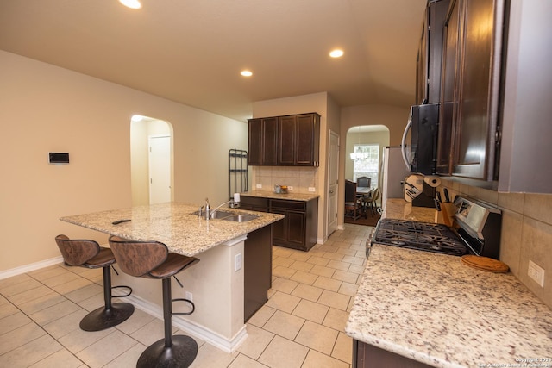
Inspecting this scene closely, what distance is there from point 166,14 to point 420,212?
10.7 ft

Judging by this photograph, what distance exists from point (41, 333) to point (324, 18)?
3635 millimetres

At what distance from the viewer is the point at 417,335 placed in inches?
27.2

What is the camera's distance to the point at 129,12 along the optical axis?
6.60ft

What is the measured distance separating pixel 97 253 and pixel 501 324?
242 centimetres

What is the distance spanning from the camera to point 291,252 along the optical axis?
3857 mm

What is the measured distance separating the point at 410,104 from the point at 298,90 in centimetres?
208

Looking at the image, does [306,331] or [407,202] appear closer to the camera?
[306,331]

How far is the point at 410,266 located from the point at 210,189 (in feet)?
17.4

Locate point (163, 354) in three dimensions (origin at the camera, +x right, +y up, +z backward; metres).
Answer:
(-0.82, -1.24, -1.68)

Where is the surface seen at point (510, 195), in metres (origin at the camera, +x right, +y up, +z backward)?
(1.14, -0.05, -1.12)

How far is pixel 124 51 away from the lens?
2.71 m

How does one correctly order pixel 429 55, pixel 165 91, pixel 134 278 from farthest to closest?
pixel 165 91
pixel 134 278
pixel 429 55

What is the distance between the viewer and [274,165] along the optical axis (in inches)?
174

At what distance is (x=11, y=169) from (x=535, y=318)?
4.65 meters

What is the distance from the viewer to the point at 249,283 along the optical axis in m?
2.15

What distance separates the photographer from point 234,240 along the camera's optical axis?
177 centimetres

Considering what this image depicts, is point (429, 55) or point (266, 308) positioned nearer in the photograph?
point (429, 55)

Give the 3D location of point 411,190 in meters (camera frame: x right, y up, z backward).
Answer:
(1.87, -0.08, -3.17)

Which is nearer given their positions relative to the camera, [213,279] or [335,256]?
[213,279]

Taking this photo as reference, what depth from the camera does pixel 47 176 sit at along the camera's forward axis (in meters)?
3.13

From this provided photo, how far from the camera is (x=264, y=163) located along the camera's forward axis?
4.43 m

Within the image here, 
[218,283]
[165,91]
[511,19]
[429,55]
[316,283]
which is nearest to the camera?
[511,19]
